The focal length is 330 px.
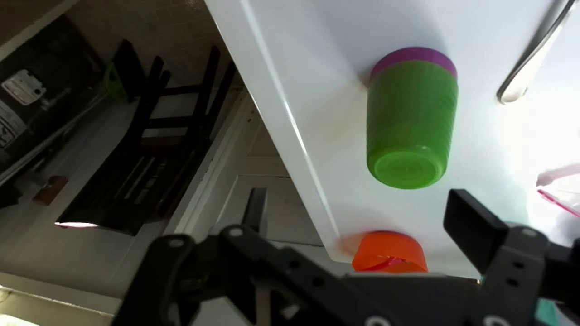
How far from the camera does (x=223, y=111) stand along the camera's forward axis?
59.16 inches

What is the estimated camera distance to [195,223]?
3.770 feet

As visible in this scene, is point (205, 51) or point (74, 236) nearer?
point (74, 236)

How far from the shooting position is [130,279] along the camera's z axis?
3.337 ft

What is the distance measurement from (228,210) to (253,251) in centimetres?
108.3

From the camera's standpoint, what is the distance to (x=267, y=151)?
1315 millimetres

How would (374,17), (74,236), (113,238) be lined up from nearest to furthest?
1. (374,17)
2. (113,238)
3. (74,236)

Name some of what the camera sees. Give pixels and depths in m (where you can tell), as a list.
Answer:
- round green plastic cup [411,119]: 0.234 m
- purple band [414,55]

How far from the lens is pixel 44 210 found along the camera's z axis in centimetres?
139.1

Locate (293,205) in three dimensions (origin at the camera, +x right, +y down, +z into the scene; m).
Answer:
(0.002, 0.135, 1.095)

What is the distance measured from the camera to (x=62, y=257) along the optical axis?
1.18 meters

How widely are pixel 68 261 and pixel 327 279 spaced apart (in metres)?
1.37

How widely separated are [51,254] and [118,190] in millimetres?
356

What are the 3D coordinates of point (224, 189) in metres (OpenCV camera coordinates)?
(-0.255, 0.092, 1.234)

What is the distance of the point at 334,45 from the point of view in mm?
292

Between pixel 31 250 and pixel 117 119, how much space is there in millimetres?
697

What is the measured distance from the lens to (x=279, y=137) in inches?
16.09

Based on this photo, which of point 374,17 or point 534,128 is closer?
point 374,17
